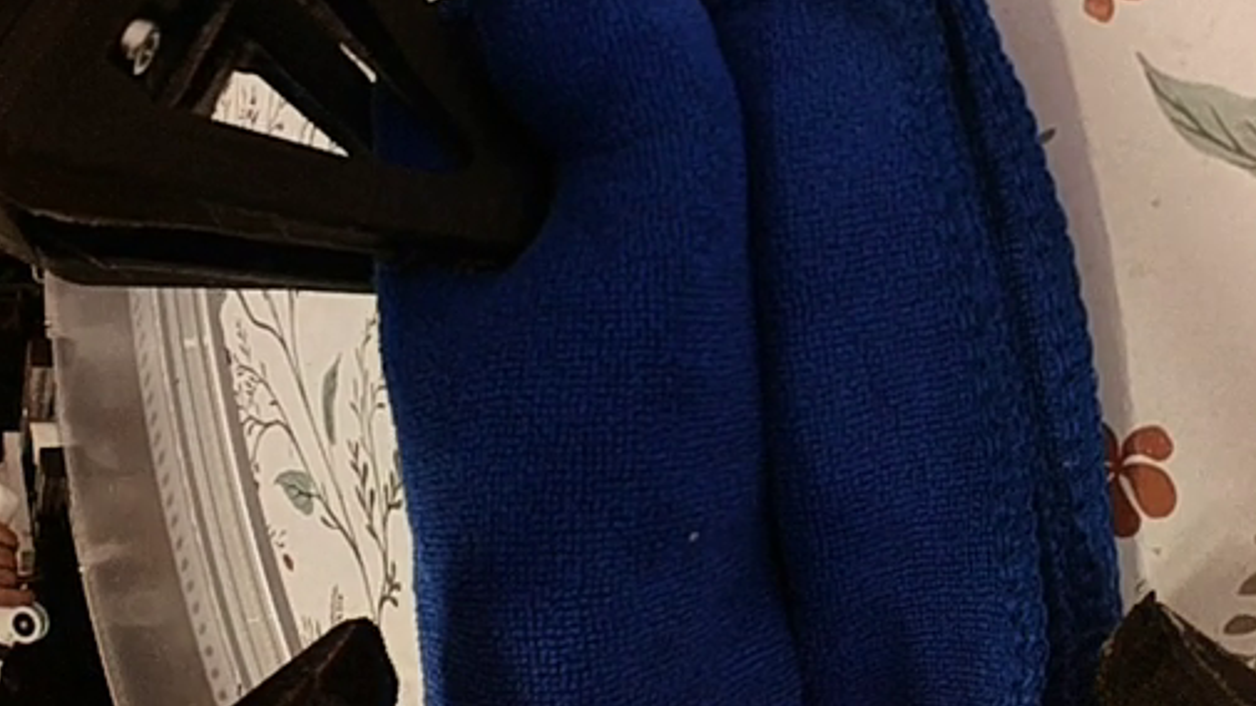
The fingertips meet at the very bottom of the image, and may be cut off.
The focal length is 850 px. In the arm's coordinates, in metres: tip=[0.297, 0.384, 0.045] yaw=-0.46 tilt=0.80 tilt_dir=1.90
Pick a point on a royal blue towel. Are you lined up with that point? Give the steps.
Royal blue towel: pixel (772, 386)
Going straight down, the gripper lands at: (841, 619)
Gap right in the image ≈ -0.010 m
Gap up in the image ≈ 0.034 m
Image right, in the arm's axes = (cos(yaw), sin(yaw)) = (cos(-0.46), sin(-0.46)) = (0.896, -0.444)
Image up, in the arm's axes = (-sin(yaw), cos(yaw)) = (0.444, 0.896)
Move = gap right * image right + gap up * image up = -0.010 * (0.896, -0.444) + 0.034 * (0.444, 0.896) = (0.006, 0.035) m
New position = tip + move = (0.297, 0.384) + (0.006, 0.035) = (0.303, 0.419) m
Length of the move = sqrt(0.006^2 + 0.035^2) = 0.036 m
Lined up (within 0.02 m)? 0.036 >= 0.02, so no
